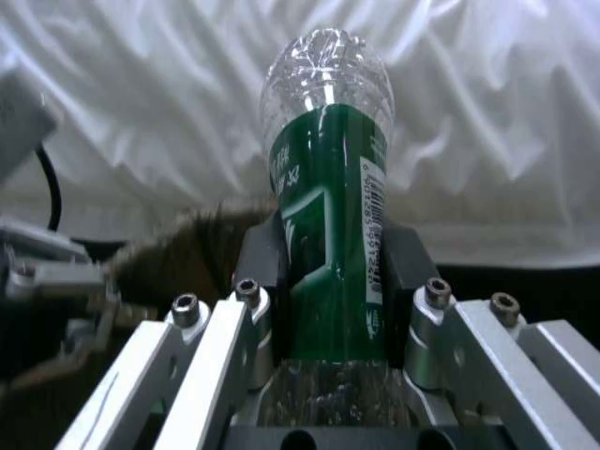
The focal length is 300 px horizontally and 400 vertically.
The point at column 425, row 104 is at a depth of 30.2 cm.
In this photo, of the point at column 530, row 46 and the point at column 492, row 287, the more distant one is the point at column 492, row 287.
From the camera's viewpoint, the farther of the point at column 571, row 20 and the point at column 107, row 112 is the point at column 107, row 112.
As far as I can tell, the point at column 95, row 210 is 40.3 cm from the camera.
